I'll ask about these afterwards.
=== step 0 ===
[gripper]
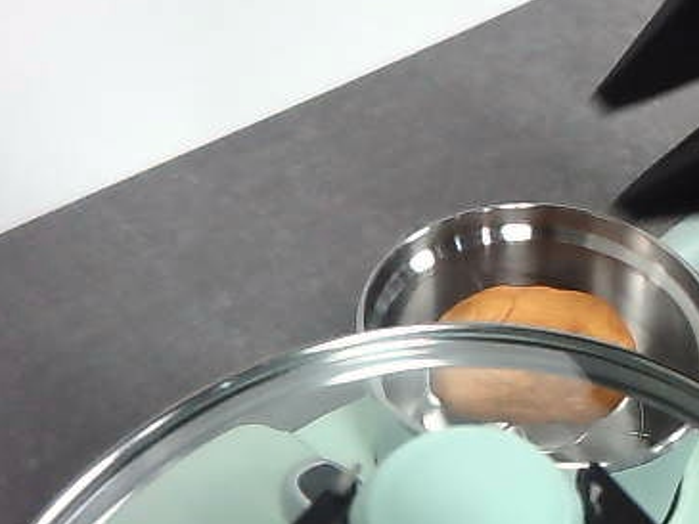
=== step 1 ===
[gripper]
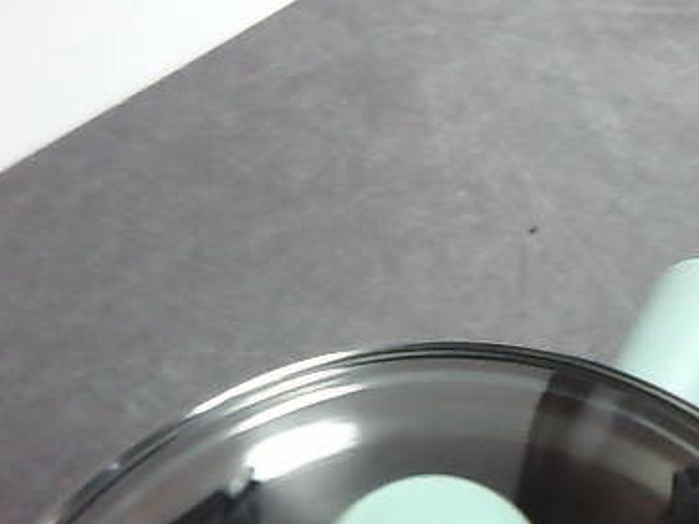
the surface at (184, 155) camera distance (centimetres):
53.0
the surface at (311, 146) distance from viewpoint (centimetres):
52.9
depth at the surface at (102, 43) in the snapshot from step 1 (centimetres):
56.2
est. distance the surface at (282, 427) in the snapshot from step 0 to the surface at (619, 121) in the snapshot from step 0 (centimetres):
61.4
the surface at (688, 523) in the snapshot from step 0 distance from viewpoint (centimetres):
37.5
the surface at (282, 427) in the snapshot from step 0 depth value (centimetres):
17.6
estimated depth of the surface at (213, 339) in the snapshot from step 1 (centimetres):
40.9
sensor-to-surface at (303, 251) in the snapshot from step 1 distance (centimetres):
45.2
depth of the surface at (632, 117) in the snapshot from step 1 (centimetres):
52.7
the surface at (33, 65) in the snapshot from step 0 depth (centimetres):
62.7
